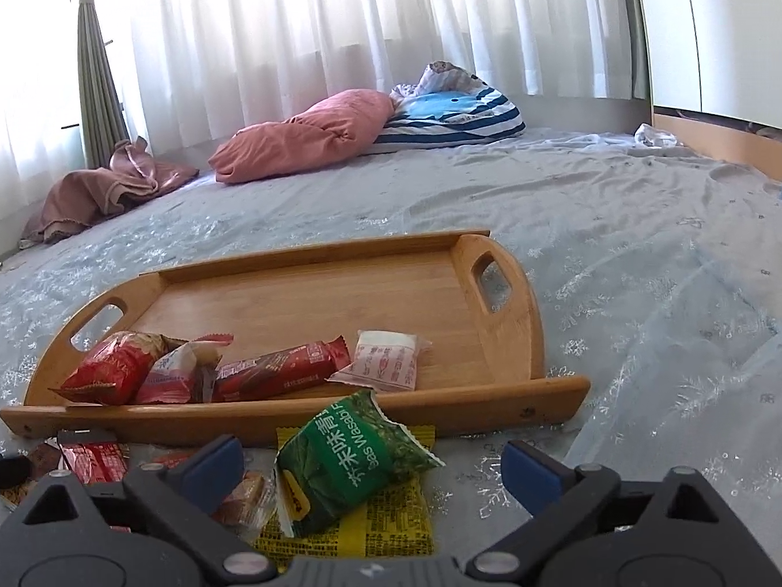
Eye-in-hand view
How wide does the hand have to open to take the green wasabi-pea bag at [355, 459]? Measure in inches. 1.5
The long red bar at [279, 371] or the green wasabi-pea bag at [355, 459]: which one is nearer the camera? green wasabi-pea bag
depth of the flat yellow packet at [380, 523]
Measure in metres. 0.146
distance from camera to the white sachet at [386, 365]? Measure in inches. 8.9
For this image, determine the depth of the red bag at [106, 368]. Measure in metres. 0.224
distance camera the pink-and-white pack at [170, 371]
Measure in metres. 0.231
